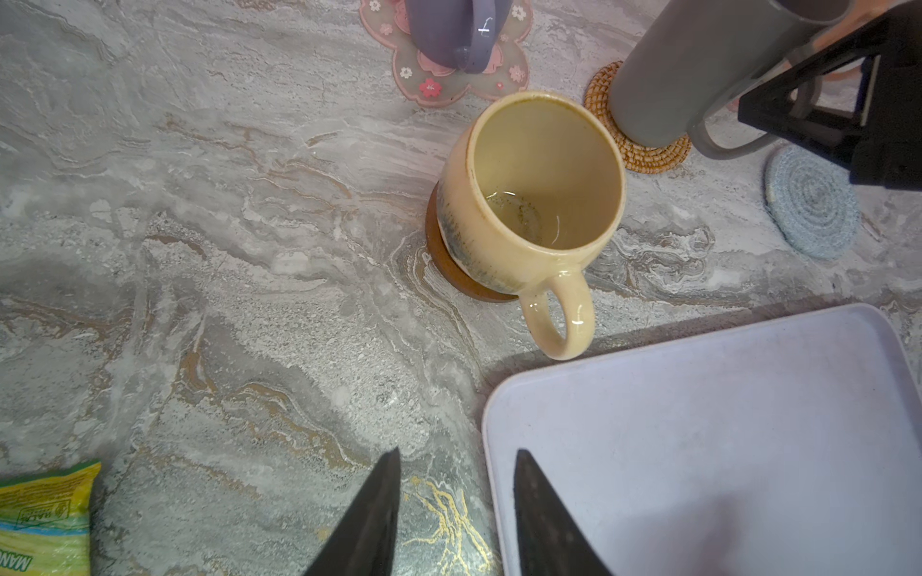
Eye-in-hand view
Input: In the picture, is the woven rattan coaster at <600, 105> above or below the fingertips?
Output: The woven rattan coaster at <600, 105> appears above the fingertips in the picture.
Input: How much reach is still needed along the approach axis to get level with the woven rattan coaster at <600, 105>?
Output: That'd be 10.5 inches.
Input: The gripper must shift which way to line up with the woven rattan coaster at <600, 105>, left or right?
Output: That's right.
